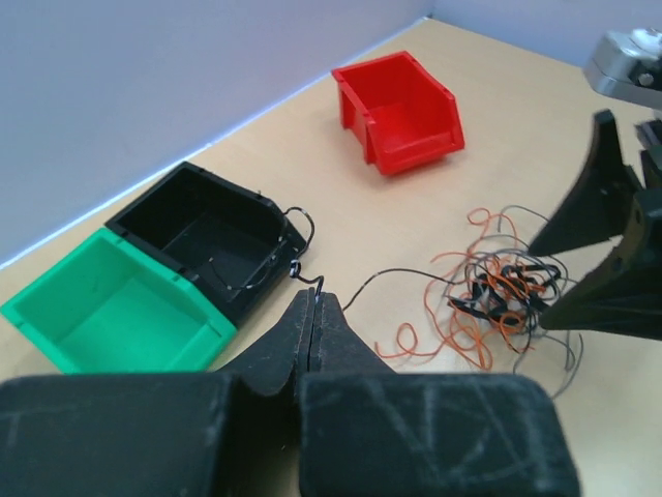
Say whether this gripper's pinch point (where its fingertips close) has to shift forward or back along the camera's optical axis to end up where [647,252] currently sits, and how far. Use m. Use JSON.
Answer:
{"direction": "forward", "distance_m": 0.066}

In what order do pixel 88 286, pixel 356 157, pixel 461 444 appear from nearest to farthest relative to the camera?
pixel 461 444 < pixel 88 286 < pixel 356 157

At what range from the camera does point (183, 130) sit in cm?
59.3

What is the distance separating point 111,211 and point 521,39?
0.757m

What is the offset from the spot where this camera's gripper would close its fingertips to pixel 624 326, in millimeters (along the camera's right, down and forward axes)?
(193, 30, 109)

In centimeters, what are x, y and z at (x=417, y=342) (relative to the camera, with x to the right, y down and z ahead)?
(8.4, 8.8, 40.5)

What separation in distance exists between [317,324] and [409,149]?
450 mm

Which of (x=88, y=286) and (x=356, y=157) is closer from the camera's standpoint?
(x=88, y=286)

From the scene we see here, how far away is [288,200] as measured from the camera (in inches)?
21.29

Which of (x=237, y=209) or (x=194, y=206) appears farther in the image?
(x=194, y=206)

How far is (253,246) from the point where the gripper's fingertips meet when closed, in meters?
0.357

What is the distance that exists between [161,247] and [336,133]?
11.99 inches

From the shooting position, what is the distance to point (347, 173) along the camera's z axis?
561 mm

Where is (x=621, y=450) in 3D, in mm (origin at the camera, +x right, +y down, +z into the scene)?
(237, 162, 331)

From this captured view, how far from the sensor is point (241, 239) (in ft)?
1.648

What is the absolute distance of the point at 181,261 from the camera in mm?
489

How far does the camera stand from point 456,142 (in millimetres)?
526

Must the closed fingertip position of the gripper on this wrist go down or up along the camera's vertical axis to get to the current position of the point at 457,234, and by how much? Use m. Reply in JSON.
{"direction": "up", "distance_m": 0.040}

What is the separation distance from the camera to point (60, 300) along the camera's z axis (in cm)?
41.4

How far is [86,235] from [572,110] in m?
0.718

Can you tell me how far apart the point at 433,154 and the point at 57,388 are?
0.537 metres

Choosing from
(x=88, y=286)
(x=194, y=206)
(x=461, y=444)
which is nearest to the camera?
(x=461, y=444)

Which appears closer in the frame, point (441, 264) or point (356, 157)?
point (441, 264)

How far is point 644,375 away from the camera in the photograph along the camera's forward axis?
36.5 cm

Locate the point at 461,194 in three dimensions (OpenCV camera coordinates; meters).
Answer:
(0.164, -0.077, 0.519)

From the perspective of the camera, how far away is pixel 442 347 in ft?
1.310

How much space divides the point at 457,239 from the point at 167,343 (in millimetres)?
344
